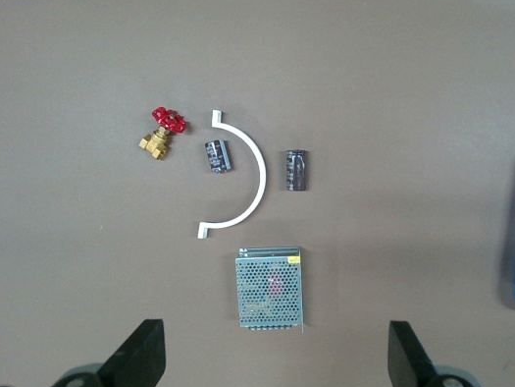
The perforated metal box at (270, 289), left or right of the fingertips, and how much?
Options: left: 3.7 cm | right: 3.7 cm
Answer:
left: 3.7 cm
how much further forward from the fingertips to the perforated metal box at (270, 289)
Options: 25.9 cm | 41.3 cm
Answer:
41.3 cm
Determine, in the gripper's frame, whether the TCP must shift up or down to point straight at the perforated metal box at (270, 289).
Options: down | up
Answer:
down
